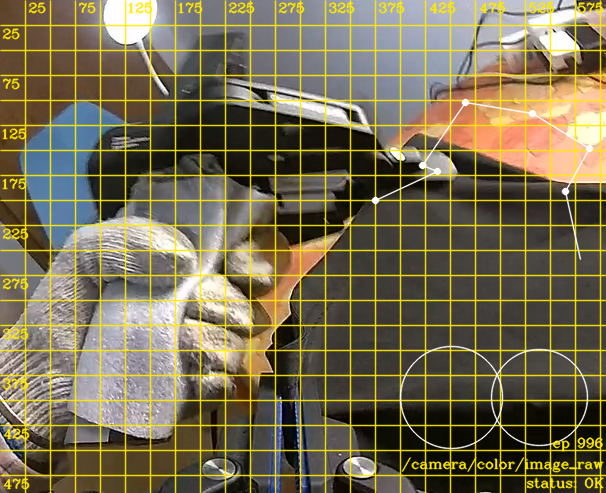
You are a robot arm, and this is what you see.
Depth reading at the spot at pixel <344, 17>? 858mm
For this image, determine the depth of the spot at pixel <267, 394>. 110mm
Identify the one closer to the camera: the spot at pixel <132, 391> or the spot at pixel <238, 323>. The spot at pixel <132, 391>
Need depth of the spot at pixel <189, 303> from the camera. 149mm
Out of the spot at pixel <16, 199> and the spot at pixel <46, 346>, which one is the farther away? The spot at pixel <16, 199>
